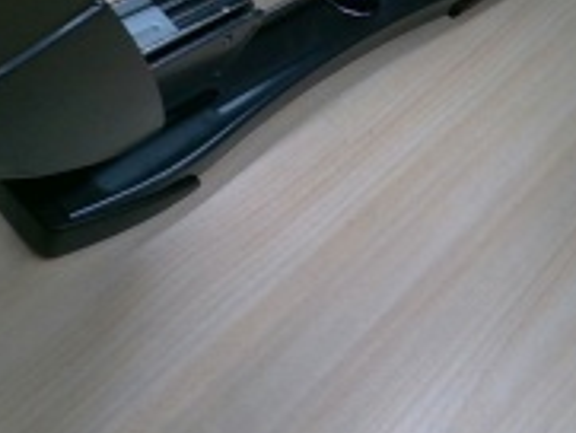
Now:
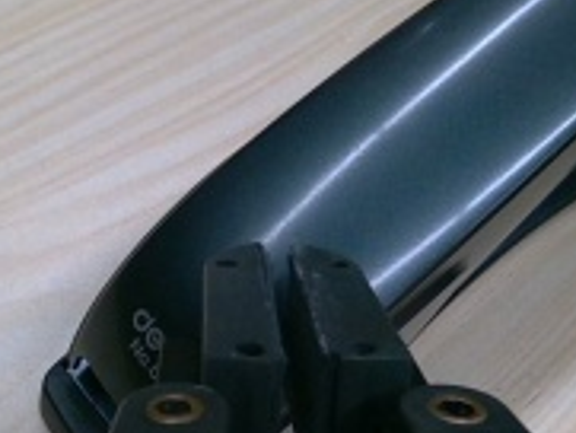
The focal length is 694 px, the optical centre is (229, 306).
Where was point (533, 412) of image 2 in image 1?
[372, 162]
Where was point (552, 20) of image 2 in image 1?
out of view
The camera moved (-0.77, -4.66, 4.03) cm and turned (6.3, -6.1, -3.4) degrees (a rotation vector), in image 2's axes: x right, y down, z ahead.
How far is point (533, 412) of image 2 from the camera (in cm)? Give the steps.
Match in image 1: (372, 162)
Lens distortion: small
Without the rotation = (372, 162) rotated by (-6.3, 6.1, 3.4) degrees = (454, 248)
Parallax in y = 248 - 412 = -164 px
Pixels from centre = 248 - 306 = -58 px
Depth = (focal length * move down - pixels from centre * move ahead) / parallax = (694 * (-4.66) - (-58) * 4.03) / (-164) = (-3234.04 - (-233.74)) / (-164) = -3000.3 / (-164) = 18.3 cm
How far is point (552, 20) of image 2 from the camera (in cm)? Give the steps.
Match in image 1: out of view, so can't triangulate
Depth by eye: about 11.4 cm
